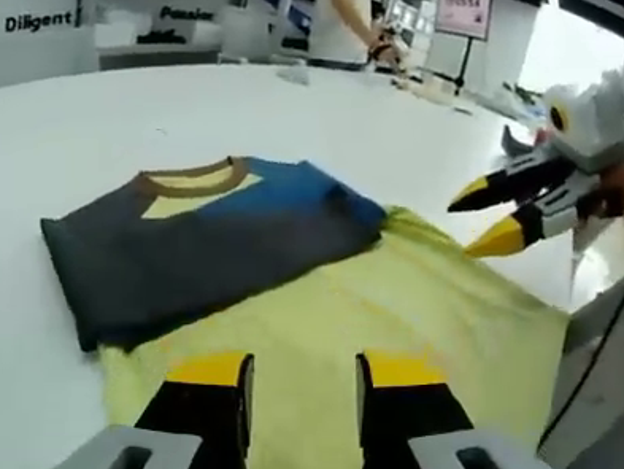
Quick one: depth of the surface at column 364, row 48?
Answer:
Close to 1508 mm.
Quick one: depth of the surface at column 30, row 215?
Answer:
Close to 247 mm.
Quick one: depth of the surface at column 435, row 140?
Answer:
Close to 727 mm.
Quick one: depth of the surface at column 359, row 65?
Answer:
Close to 1580 mm.
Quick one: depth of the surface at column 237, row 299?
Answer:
Close to 237 mm.
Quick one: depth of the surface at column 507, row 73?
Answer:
Close to 4165 mm.
